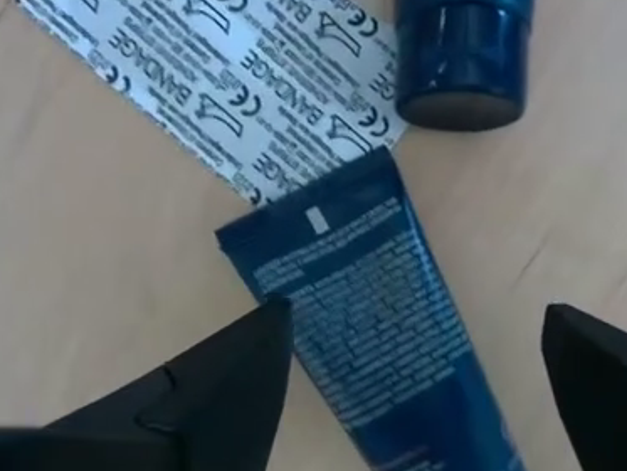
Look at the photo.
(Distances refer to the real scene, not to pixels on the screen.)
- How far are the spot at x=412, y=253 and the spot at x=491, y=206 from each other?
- approx. 2.7 centimeters
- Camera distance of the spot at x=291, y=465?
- approx. 13.7 centimeters
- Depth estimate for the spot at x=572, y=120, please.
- approx. 13.2 centimeters
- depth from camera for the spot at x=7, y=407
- approx. 13.6 centimeters
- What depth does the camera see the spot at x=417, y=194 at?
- approx. 13.3 centimeters
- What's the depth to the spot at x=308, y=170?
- approx. 13.2 centimeters
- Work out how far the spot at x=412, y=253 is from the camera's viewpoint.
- approx. 12.3 centimeters
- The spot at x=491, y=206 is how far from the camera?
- approx. 13.3 centimeters
